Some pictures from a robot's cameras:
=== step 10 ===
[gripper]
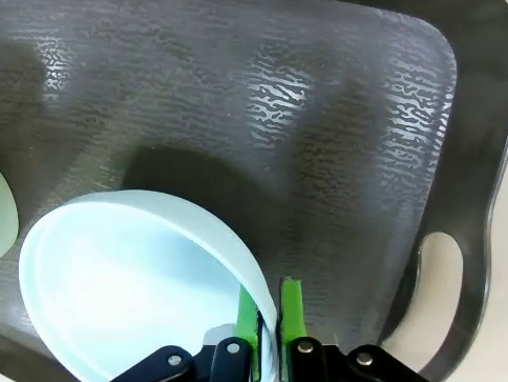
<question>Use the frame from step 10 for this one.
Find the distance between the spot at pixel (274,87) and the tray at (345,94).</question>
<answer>Straight line: 2.8 cm.</answer>
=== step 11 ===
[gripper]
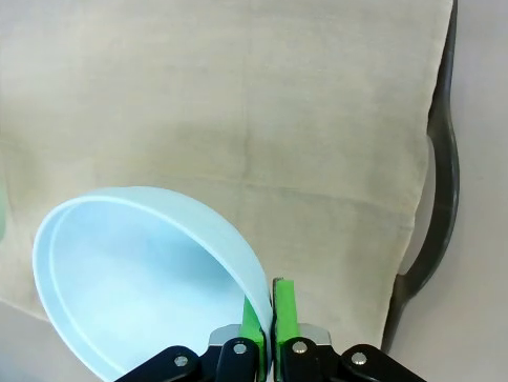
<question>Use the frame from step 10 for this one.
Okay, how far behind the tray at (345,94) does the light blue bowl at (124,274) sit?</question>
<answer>Approximately 2.7 cm.</answer>
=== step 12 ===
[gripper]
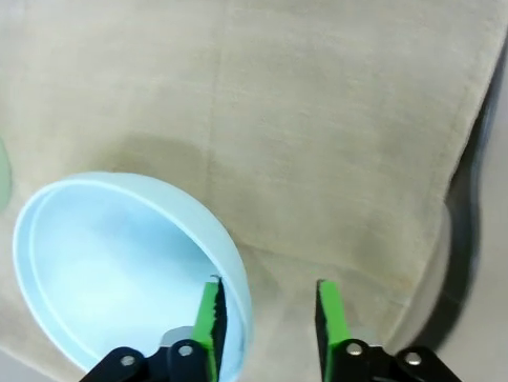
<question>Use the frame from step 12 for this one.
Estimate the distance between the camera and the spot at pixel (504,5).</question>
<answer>It's about 11.1 cm away.</answer>
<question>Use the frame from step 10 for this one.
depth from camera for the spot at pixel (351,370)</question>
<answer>Approximately 9.5 cm.</answer>
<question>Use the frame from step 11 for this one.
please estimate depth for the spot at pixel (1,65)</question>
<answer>About 27.3 cm.</answer>
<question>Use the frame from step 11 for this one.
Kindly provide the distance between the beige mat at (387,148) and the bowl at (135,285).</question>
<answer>Looks like 15.0 cm.</answer>
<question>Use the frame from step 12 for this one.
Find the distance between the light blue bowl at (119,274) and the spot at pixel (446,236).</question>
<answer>Close to 15.1 cm.</answer>
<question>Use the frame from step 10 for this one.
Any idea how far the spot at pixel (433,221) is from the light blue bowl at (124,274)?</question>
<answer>I'd say 13.9 cm.</answer>
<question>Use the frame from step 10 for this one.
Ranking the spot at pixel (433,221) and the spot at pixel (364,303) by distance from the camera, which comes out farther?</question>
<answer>The spot at pixel (364,303) is the more distant one.</answer>
